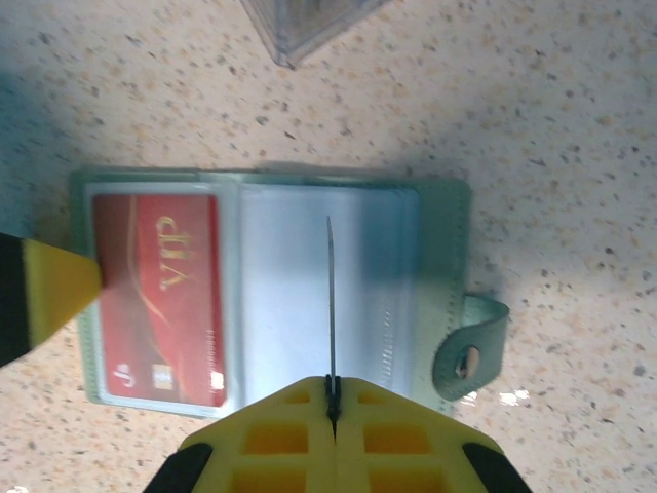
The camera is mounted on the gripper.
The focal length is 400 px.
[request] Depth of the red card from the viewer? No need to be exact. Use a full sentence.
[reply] The estimated depth of the red card from the camera is 16 centimetres.
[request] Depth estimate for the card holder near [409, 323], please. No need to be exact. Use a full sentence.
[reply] The photo places the card holder near [409, 323] at a depth of 15 centimetres.
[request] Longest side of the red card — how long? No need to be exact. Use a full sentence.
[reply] The longest side of the red card is approximately 9 centimetres.
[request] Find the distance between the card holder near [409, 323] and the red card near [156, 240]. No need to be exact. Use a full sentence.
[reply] The actual distance between the card holder near [409, 323] and the red card near [156, 240] is close to 10 centimetres.
